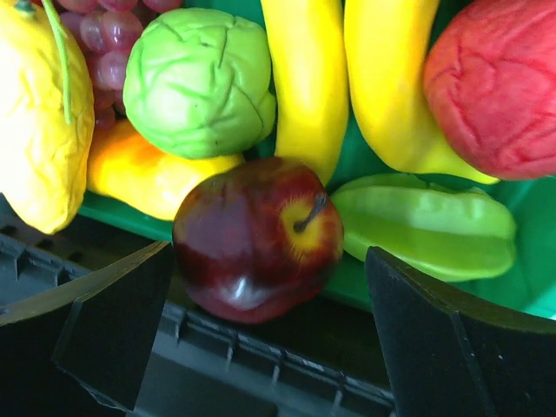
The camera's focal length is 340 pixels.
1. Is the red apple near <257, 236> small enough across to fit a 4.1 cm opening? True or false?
False
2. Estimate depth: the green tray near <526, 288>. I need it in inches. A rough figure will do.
About 6 in
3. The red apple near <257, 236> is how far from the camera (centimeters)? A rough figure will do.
About 13 cm
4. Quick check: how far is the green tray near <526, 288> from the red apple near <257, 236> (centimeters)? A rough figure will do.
About 12 cm
